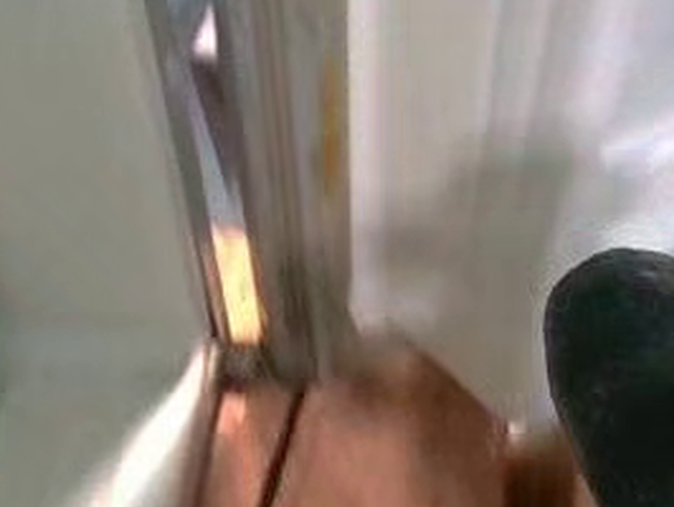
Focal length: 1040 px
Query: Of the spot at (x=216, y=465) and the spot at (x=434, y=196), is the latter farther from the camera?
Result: no
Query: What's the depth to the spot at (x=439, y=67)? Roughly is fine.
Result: 292 millimeters or so.
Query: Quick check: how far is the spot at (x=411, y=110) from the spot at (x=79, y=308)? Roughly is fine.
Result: It comes to 177 millimeters.
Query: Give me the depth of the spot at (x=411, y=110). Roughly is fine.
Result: 316 millimeters or so.
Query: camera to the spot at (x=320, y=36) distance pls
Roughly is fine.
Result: Its depth is about 310 millimeters.
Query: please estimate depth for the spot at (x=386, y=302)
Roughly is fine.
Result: Close to 419 millimeters.
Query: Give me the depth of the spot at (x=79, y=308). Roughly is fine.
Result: Estimated at 418 millimeters.
